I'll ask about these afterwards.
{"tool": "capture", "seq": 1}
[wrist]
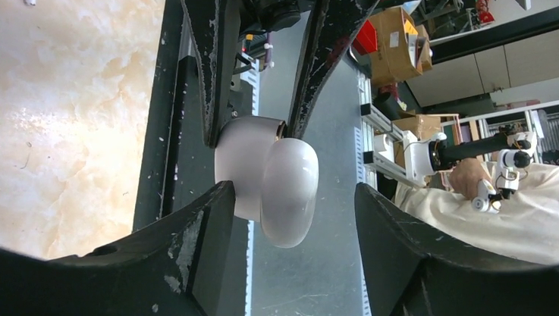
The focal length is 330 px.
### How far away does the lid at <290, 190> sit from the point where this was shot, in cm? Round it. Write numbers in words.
thirteen centimetres

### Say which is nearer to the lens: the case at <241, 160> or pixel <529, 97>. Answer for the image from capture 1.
the case at <241, 160>

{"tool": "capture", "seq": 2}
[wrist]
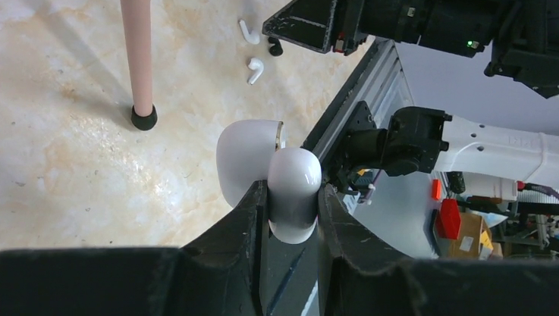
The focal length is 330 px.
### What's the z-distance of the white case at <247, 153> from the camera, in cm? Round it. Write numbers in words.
fourteen centimetres

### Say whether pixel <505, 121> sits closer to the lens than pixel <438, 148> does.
no

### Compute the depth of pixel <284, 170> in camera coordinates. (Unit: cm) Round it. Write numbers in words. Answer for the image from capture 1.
thirteen centimetres

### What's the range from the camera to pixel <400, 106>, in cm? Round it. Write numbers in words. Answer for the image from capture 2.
seventy-one centimetres

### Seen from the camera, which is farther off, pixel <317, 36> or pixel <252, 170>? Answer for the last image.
pixel <317, 36>

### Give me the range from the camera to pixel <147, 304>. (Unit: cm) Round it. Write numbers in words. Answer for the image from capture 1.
six centimetres

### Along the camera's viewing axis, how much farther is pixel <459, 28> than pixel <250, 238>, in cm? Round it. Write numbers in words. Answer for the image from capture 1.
four hundred seventy-two centimetres

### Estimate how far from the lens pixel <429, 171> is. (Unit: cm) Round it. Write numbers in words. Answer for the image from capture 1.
ninety-six centimetres

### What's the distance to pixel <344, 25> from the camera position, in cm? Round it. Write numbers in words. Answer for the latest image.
twenty-nine centimetres

